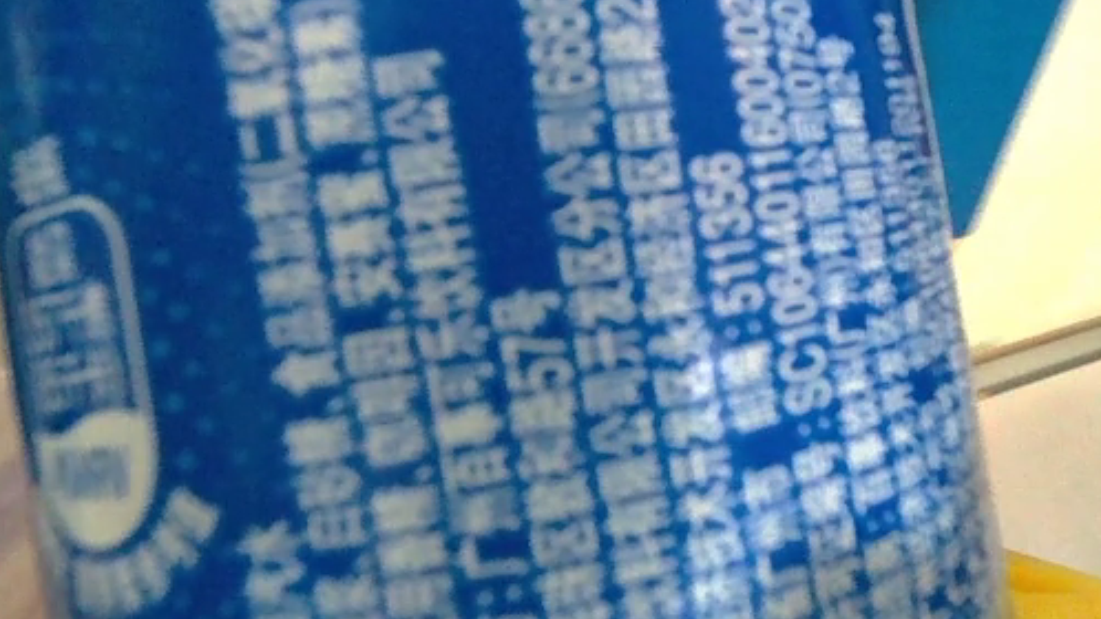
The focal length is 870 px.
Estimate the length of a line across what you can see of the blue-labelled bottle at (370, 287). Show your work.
Physical size ~ 6.7 cm
Edge pixels: (11, 351), (940, 187)
Apparent size = sqrt((940 - 11)**2 + (351 - 187)**2) = 943 px
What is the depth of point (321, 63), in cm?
4.9
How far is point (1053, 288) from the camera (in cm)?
66.0
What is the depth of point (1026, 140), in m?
0.527
